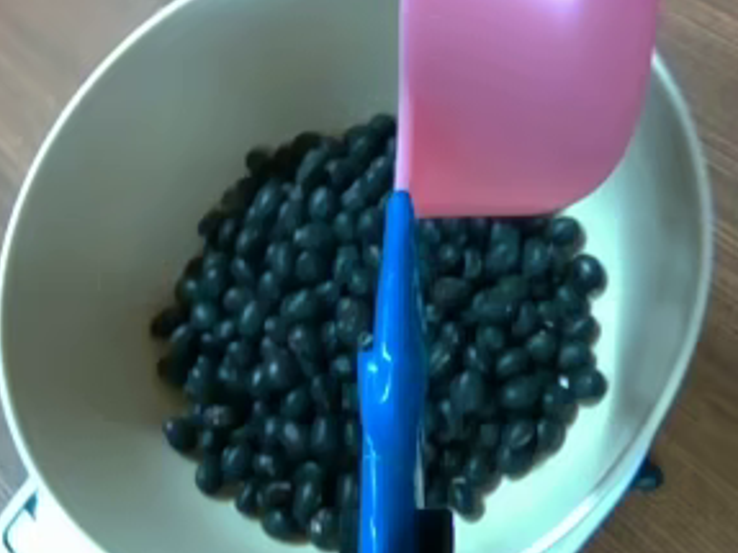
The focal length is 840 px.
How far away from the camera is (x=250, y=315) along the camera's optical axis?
232mm

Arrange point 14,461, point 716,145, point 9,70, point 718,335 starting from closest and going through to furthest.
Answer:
point 718,335 → point 716,145 → point 14,461 → point 9,70

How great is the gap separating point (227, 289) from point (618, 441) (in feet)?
0.397

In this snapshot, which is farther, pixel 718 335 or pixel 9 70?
pixel 9 70

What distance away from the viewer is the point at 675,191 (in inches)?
7.00

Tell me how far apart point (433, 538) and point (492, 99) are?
6.7 cm

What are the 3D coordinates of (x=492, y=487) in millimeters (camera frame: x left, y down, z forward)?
(-32, 55, 215)

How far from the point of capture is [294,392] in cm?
22.4

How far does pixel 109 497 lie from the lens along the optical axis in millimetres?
196

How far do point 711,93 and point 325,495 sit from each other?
7.36 inches

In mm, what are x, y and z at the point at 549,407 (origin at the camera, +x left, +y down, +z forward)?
(-47, 34, 215)

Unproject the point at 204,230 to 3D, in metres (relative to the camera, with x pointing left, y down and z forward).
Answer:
(0.050, -0.014, 0.258)

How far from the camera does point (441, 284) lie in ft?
0.732

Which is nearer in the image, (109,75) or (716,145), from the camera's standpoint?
(109,75)

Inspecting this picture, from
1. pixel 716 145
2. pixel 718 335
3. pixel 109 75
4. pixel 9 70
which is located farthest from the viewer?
pixel 9 70

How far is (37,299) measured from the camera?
0.709ft

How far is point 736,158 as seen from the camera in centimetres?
27.1

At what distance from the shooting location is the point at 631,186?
0.204 meters

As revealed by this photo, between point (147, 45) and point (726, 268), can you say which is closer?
point (147, 45)

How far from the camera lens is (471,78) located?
124mm

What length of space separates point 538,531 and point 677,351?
4.6cm

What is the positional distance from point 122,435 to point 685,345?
142 mm

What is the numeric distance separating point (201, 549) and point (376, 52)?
14.2 cm
